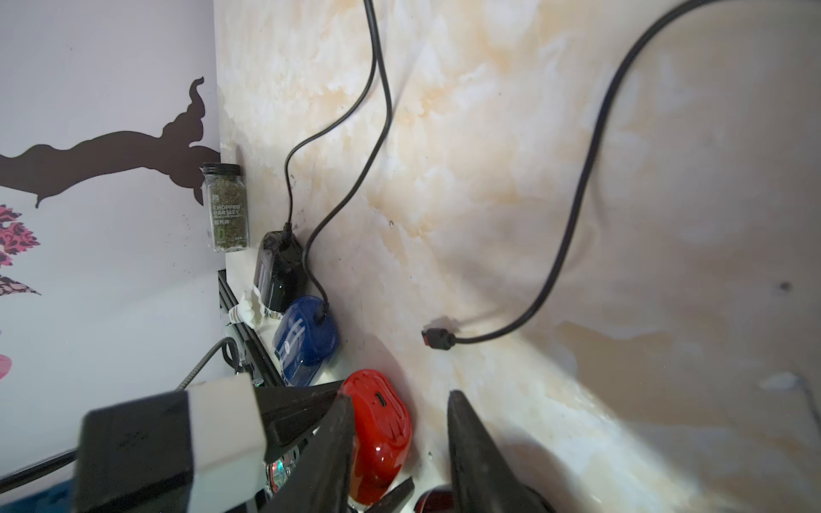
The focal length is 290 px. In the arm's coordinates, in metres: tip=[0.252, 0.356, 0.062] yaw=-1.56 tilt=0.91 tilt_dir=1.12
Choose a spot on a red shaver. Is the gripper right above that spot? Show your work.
Red shaver: pixel (381, 426)
Going straight down, the gripper lands at: (490, 360)
Error right in the picture ≈ -0.051 m
Error up in the picture ≈ -0.047 m
Picture right, in the arm's axes = (cos(yaw), sin(yaw)) = (cos(-1.56), sin(-1.56)) = (0.011, -1.000)
Picture up, in the arm's axes = (-sin(yaw), cos(yaw)) = (1.000, 0.011)
Move = error right * picture right + error up * picture up = -0.051 * (0.011, -1.000) + (-0.047) * (1.000, 0.011) = (-0.048, 0.050) m
Target = tip + move = (0.252, 0.356) + (-0.048, 0.050) = (0.204, 0.406) m
Length of the move = sqrt((-0.048)^2 + 0.050^2) = 0.069 m
Lined up (within 0.02 m)? 0.069 >= 0.02, so no
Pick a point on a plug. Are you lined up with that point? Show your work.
Plug: pixel (437, 338)
Going straight down, the gripper lands at: (490, 360)
Error right in the picture ≈ -0.027 m
Error up in the picture ≈ 0.002 m
Picture right, in the arm's axes = (cos(yaw), sin(yaw)) = (cos(-1.56), sin(-1.56)) = (0.011, -1.000)
Picture up, in the arm's axes = (-sin(yaw), cos(yaw)) = (1.000, 0.011)
Move = error right * picture right + error up * picture up = -0.027 * (0.011, -1.000) + 0.002 * (1.000, 0.011) = (0.002, 0.027) m
Target = tip + move = (0.252, 0.356) + (0.002, 0.027) = (0.254, 0.383) m
Length of the move = sqrt(0.002^2 + 0.027^2) = 0.027 m
Lined up (within 0.02 m)? 0.027 >= 0.02, so no
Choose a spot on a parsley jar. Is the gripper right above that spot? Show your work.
Parsley jar: pixel (225, 208)
Going straight down, the gripper lands at: (490, 360)
Error right in the picture ≈ -0.357 m
Error up in the picture ≈ 0.067 m
Picture right, in the arm's axes = (cos(yaw), sin(yaw)) = (cos(-1.56), sin(-1.56)) = (0.011, -1.000)
Picture up, in the arm's axes = (-sin(yaw), cos(yaw)) = (1.000, 0.011)
Move = error right * picture right + error up * picture up = -0.357 * (0.011, -1.000) + 0.067 * (1.000, 0.011) = (0.063, 0.358) m
Target = tip + move = (0.252, 0.356) + (0.063, 0.358) = (0.315, 0.714) m
Length of the move = sqrt(0.063^2 + 0.358^2) = 0.364 m
Lined up (within 0.02 m)? 0.364 >= 0.02, so no
